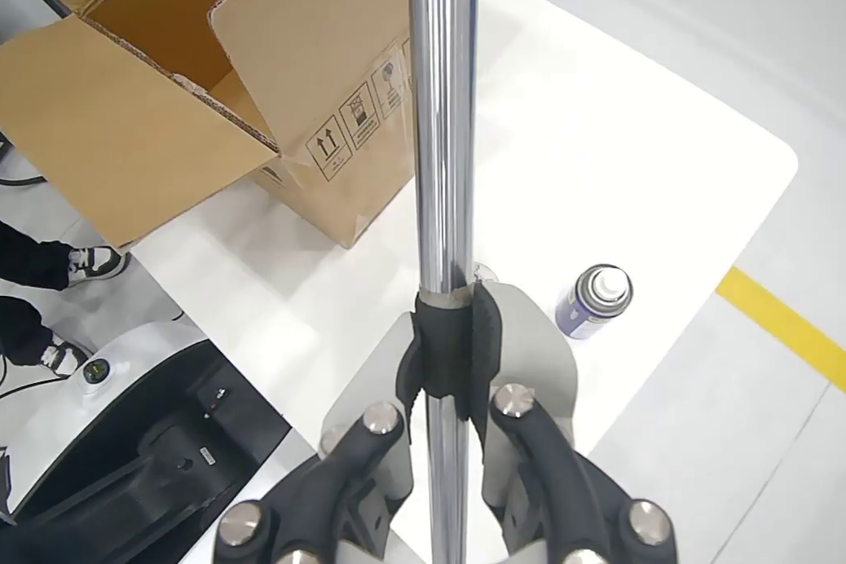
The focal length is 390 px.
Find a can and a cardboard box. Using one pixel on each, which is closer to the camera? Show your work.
Can: at (601, 293), depth ≈ 30.9 cm
Cardboard box: at (235, 33), depth ≈ 19.1 cm
Compare the depths: 19.1 < 30.9
Closer: cardboard box
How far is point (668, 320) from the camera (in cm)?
39.7
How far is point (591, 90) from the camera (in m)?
0.470
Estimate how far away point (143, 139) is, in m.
0.270
